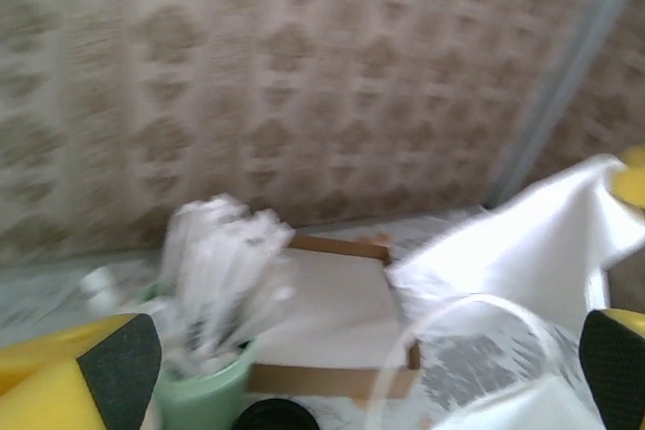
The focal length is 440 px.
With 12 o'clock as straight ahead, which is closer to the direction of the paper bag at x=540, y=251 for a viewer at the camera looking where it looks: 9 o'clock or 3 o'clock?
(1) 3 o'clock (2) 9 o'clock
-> 1
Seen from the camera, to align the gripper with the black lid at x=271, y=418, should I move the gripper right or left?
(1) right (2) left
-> 2
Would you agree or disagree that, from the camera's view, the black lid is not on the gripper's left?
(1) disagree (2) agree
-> 1
